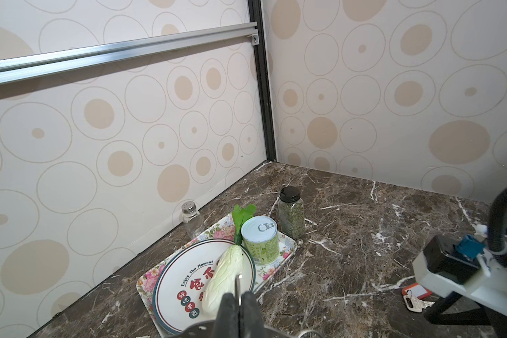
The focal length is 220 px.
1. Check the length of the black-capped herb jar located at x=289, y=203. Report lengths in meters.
0.111
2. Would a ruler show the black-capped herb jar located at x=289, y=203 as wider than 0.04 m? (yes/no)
Yes
